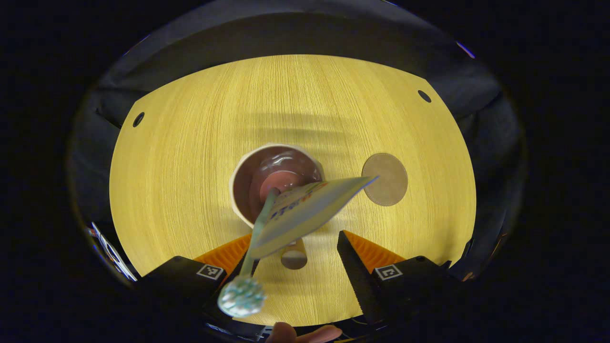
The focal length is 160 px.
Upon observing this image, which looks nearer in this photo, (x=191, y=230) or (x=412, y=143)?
(x=191, y=230)

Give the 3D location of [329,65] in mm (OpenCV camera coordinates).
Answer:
(62, -301, 276)

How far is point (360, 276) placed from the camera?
0.252ft

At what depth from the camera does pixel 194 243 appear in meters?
0.18

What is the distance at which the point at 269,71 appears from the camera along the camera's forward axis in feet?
0.85

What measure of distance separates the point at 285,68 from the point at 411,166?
0.36 meters

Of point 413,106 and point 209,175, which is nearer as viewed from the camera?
point 209,175

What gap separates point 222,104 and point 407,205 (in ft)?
1.35

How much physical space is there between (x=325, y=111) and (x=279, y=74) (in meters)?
0.15

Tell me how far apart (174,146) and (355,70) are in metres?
0.45

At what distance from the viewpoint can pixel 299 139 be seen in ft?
0.76

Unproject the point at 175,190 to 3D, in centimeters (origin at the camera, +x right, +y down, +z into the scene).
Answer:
(-22.8, 3.2, 20.0)

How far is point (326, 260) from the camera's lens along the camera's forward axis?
20.0 cm

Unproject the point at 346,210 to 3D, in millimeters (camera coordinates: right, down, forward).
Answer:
(64, 61, 217)

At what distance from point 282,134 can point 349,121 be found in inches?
4.70

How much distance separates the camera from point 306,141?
0.23m

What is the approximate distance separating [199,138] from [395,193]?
14.39 inches

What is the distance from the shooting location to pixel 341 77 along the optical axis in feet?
0.89

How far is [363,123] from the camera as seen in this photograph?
0.810 feet

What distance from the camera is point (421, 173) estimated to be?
246 mm
